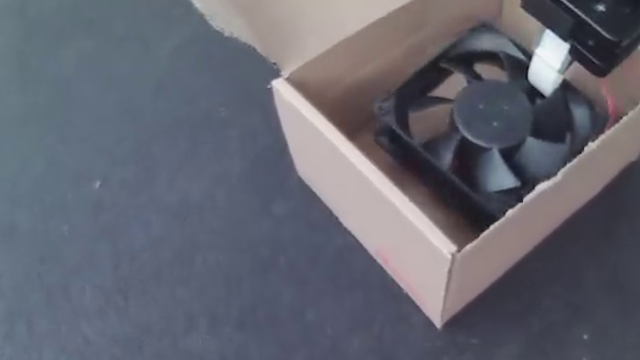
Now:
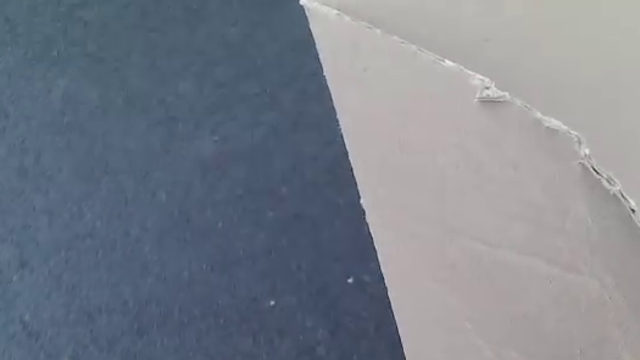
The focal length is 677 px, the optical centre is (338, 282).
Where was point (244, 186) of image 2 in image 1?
[195, 60]
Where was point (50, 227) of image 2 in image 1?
[79, 118]
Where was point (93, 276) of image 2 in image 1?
[110, 133]
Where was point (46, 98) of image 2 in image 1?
[65, 58]
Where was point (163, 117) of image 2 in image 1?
[140, 44]
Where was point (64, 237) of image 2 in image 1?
[88, 120]
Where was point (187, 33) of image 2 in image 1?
[146, 1]
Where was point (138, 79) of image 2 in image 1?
[121, 32]
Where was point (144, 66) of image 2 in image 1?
[123, 24]
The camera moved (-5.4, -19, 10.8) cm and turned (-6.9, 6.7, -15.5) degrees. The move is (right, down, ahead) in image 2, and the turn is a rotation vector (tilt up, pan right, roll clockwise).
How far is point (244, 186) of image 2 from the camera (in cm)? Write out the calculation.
In image 1: (195, 60)
Lens distortion: too large to triangulate
Estimated depth ≈ 29.7 cm
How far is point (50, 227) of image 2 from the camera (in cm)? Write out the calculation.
In image 1: (79, 118)
Lens distortion: too large to triangulate
Estimated depth ≈ 28.0 cm
